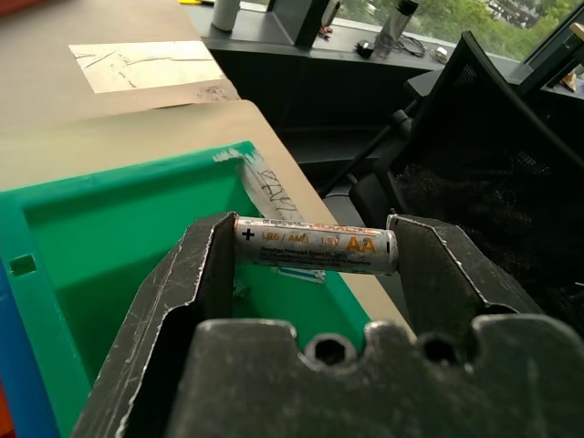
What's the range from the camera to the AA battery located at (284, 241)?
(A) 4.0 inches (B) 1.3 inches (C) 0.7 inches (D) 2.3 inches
(A)
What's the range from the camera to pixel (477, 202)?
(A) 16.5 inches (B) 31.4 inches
(B)
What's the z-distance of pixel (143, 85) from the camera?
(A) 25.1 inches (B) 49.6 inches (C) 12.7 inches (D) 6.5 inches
(C)
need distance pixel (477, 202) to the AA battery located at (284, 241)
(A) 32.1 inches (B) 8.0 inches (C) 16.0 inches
(A)
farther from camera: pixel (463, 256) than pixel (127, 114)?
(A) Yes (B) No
(B)
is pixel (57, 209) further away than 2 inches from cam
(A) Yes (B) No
(A)
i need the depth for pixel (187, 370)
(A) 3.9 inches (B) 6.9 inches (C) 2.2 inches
(C)
